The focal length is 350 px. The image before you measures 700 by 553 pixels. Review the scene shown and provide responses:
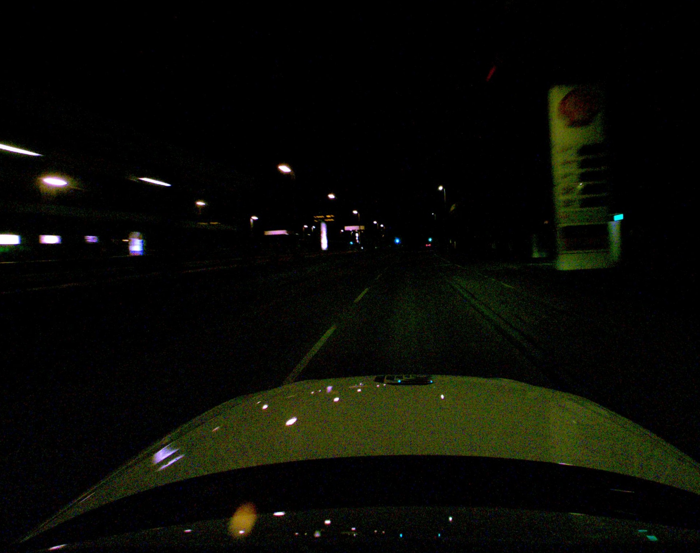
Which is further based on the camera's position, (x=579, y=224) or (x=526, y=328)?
(x=579, y=224)

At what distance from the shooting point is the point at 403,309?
8227 millimetres

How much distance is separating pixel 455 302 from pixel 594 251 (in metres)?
5.37

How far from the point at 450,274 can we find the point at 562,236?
17.7 ft

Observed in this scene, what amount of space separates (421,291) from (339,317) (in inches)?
169

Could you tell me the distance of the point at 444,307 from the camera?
8152mm

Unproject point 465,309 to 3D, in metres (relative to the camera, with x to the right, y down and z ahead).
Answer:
(2.60, 0.74, 7.80)

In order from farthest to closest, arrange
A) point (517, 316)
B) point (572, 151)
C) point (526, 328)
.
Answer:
point (572, 151) > point (517, 316) > point (526, 328)

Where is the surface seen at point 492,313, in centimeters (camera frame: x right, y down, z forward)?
(275, 71, 662)

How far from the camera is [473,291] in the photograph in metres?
9.53

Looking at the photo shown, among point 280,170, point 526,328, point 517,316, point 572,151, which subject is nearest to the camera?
point 526,328

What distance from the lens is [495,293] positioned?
28.7ft

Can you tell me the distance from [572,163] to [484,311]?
21.9 feet

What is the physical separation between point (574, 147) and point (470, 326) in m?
7.83

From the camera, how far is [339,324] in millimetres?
7058

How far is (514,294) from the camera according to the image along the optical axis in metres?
8.42

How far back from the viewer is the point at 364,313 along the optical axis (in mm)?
8028

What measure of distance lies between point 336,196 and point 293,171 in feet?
35.0

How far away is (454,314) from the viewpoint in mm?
7268

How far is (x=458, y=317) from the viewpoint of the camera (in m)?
7.10

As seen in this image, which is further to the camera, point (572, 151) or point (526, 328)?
point (572, 151)

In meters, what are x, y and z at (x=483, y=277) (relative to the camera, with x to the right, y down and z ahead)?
(4.88, 0.08, 12.53)
